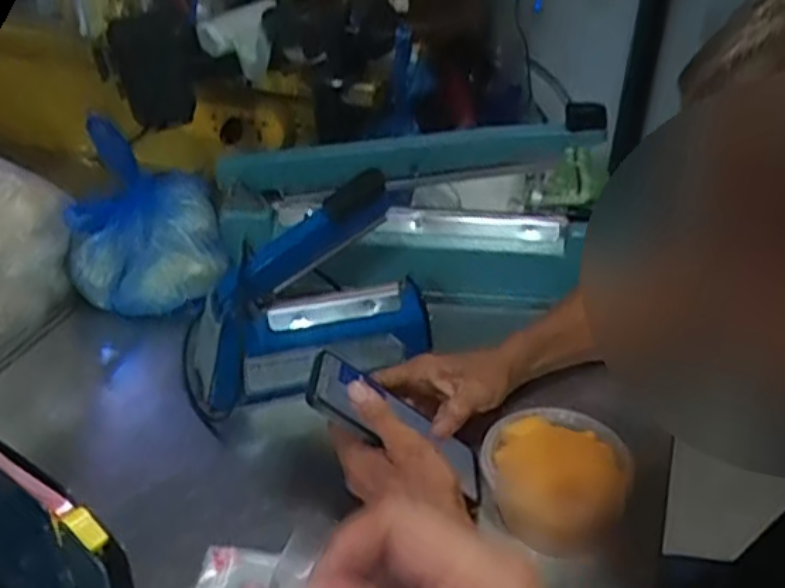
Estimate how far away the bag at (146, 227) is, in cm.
92.2
